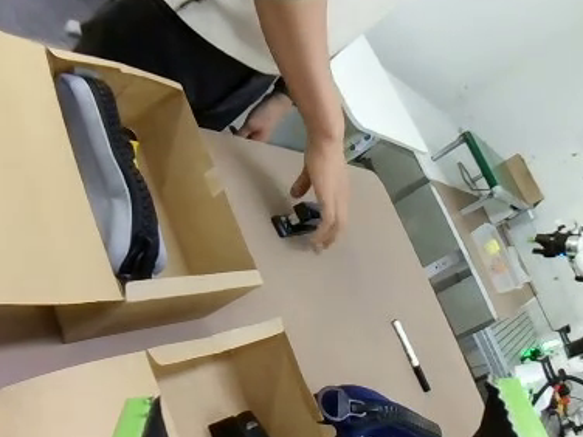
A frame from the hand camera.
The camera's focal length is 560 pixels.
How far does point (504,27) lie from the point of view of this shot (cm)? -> 289.6 cm.
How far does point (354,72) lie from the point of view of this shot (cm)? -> 161.0 cm.
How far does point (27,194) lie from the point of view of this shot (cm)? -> 34.9 cm.
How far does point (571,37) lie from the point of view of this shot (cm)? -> 319.1 cm.
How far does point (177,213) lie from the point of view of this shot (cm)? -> 60.2 cm.
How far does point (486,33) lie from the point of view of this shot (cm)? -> 289.4 cm.
